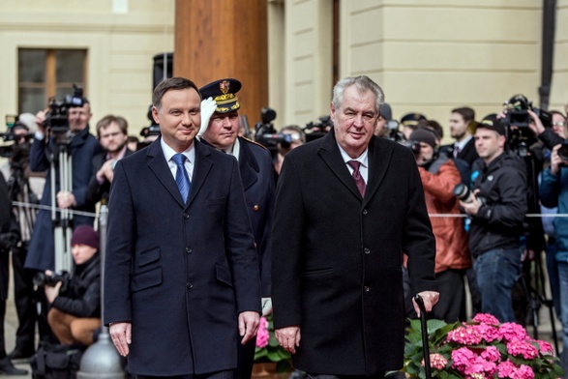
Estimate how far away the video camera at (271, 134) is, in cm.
1089.1
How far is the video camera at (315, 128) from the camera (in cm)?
1160.2
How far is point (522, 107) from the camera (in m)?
10.38
